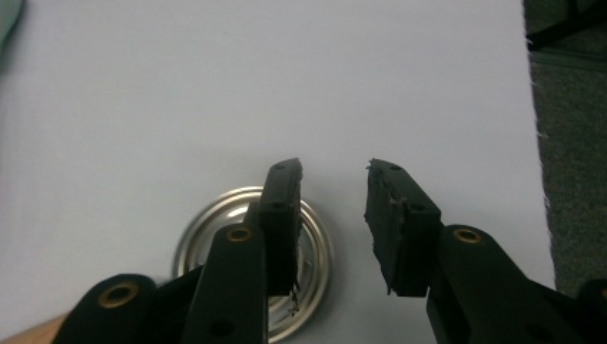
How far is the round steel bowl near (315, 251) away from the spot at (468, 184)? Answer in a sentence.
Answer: A straight line from the round steel bowl near (315, 251) to the spot at (468, 184) would be 9.8 centimetres long.
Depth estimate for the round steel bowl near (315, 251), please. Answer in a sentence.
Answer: The round steel bowl near (315, 251) appears at a camera distance of 15.1 centimetres.
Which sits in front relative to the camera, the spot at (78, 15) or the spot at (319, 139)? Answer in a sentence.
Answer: Depth-wise, of the spot at (78, 15) and the spot at (319, 139), the nearer is the spot at (319, 139).
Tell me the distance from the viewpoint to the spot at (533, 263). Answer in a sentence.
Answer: The distance from the camera to the spot at (533, 263) is 15.6 centimetres.
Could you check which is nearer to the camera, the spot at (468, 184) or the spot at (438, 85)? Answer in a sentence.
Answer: Measured from the camera, the closer of the spot at (468, 184) and the spot at (438, 85) is the spot at (468, 184).
